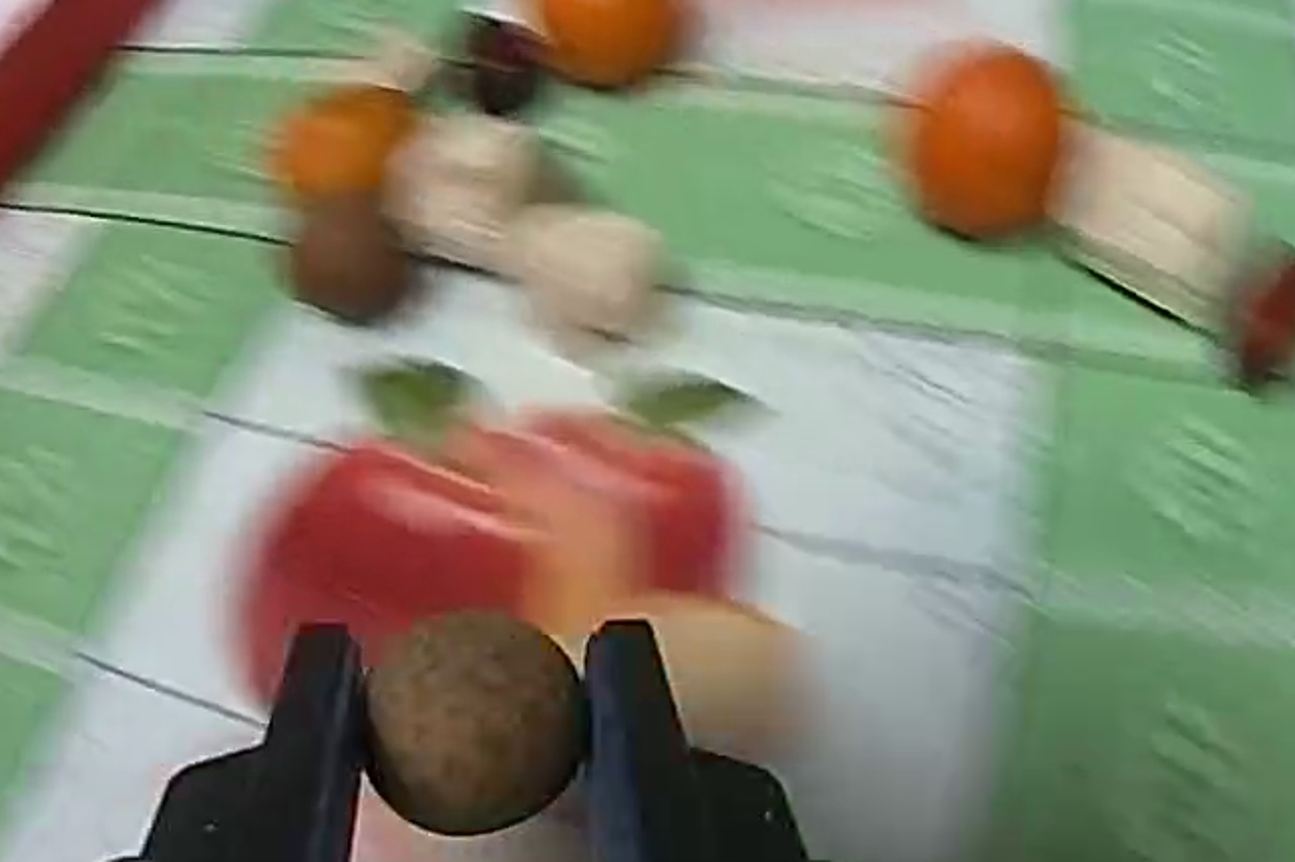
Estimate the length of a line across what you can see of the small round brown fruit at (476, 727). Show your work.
Physical span ~ 2.2 cm
Edge pixels: (476, 611), (476, 832)
Apparent span = 832 - 611 = 221 px
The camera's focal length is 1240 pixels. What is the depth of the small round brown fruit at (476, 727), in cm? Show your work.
Distance from the camera = focal length * physical span / apparent span = 1240 * 2.2 / 221 = 12.3 cm
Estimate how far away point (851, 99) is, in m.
0.23
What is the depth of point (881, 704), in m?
0.15
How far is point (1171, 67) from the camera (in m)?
0.22
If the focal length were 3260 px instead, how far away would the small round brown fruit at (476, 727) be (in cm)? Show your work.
Distance from the camera = focal length * physical span / apparent span = 3260 * 2.2 / 221 = 32.5 cm
